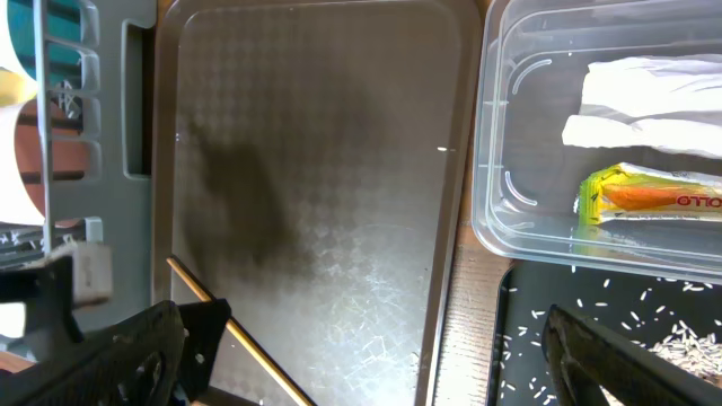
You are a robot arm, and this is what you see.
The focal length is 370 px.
What distance is the thin wooden chopstick @ (274,373) from the robot's fingertips? Round it.
Answer: The gap is 30 cm.
does the gripper need to shift right to line up with the tray @ (314,90)
Answer: no
The tray @ (314,90) — how far ahead of the fingertips along the approach axis? Round it.
Answer: About 25 cm, forward only.
